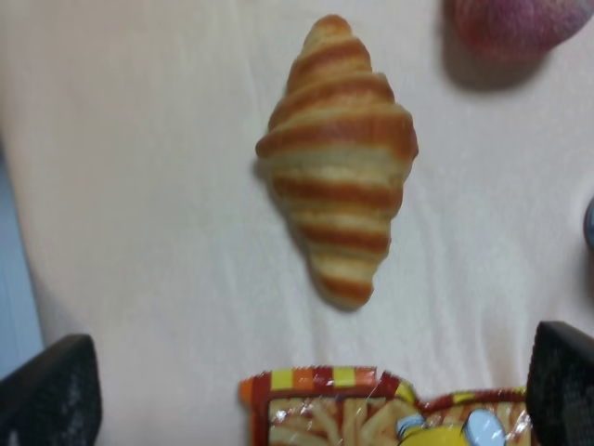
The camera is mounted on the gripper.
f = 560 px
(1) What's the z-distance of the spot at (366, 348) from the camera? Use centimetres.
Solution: 33.2 centimetres, roughly.
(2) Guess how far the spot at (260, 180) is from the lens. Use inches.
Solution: The depth is 12.8 inches.
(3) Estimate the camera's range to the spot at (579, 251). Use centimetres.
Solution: I'd estimate 33.6 centimetres.
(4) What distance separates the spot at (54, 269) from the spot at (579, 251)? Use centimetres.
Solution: Looks like 30.3 centimetres.
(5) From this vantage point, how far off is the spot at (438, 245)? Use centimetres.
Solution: Looks like 33.2 centimetres.
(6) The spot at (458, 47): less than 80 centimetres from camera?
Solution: yes
